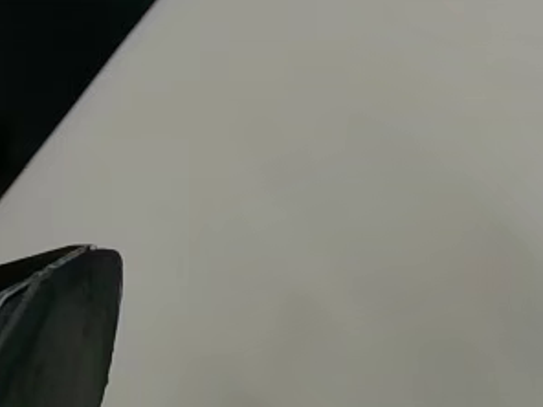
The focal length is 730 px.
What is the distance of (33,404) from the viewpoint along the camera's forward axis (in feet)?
0.234

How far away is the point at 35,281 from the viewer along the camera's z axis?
79 mm

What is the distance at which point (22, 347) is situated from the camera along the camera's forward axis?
2.75 inches

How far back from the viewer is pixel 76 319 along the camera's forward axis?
0.084 m

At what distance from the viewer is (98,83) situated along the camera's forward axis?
1.082ft

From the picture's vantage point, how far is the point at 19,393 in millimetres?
68

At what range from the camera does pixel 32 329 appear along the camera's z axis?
7.2 cm

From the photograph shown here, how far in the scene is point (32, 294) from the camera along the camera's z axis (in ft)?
0.251
